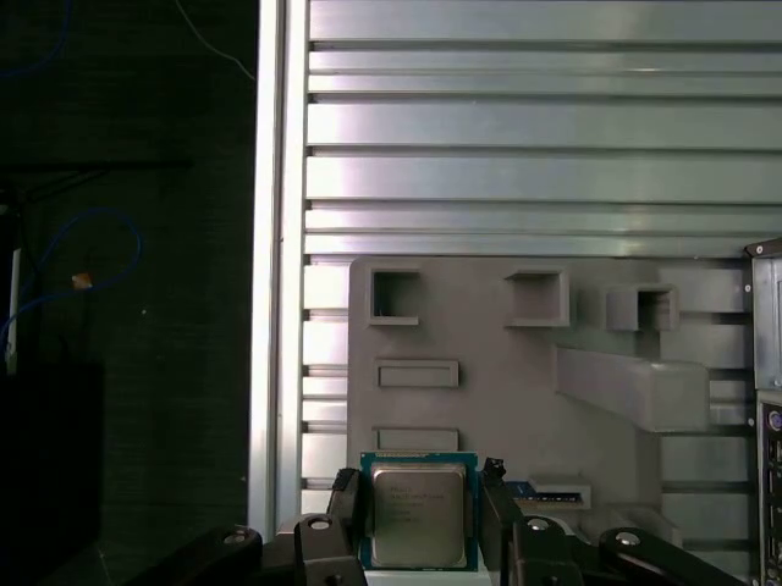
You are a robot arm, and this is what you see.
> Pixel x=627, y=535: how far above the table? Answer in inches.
It's 9.3 inches up.
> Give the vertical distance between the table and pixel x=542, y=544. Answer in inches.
It's 9.6 inches up.
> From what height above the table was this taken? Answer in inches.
It's 13.7 inches up.
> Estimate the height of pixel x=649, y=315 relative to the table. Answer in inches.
Its height is 1.0 inches.
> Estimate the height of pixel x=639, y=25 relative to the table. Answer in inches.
It's 0.0 inches up.
